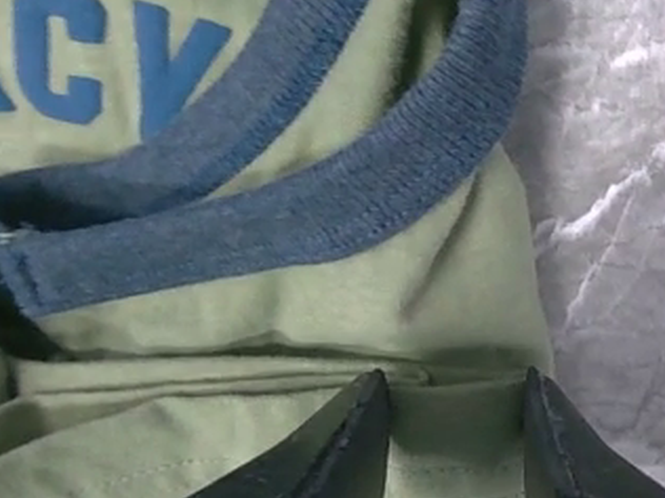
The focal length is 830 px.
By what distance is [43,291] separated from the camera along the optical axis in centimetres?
16.3

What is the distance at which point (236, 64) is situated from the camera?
14.0 centimetres

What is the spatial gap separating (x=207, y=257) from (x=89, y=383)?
0.047 metres

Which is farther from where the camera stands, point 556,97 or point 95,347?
point 95,347

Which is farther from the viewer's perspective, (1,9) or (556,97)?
(1,9)

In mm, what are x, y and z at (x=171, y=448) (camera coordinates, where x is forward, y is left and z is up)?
(173, 32, -41)

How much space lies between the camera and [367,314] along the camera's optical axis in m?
0.146

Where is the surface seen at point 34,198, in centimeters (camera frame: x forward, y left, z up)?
(17.4, 5.7, 1.0)

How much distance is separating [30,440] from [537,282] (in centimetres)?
10.9

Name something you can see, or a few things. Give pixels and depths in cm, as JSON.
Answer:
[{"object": "olive side hem", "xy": [466, 419], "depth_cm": 14.3}]

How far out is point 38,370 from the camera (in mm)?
179

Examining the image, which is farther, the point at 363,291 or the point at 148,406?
the point at 148,406

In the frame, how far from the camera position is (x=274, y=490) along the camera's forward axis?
0.093m

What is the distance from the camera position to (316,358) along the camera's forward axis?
159 millimetres

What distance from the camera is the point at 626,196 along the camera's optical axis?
133 mm

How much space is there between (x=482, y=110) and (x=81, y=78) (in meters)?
0.084

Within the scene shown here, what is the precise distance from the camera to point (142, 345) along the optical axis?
0.175 m
